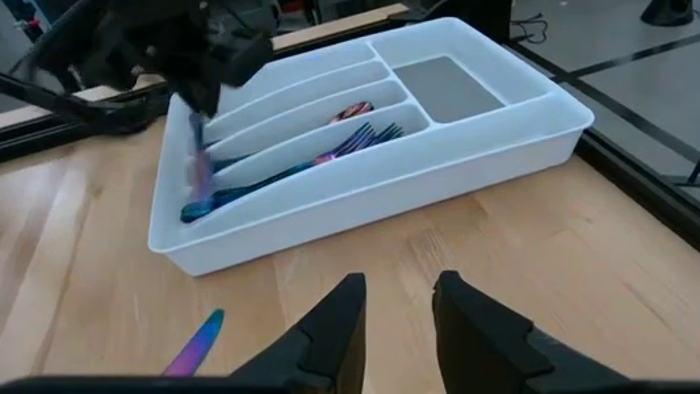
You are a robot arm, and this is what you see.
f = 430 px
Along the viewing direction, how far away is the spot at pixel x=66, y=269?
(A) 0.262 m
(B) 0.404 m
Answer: B
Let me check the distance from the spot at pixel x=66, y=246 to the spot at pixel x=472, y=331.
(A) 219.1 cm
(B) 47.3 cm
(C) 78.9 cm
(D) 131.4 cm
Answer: B
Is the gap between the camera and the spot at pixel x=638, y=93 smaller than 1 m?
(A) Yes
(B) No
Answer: B
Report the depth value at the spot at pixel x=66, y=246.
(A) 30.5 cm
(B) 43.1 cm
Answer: B
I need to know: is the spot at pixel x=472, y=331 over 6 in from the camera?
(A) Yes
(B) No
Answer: B
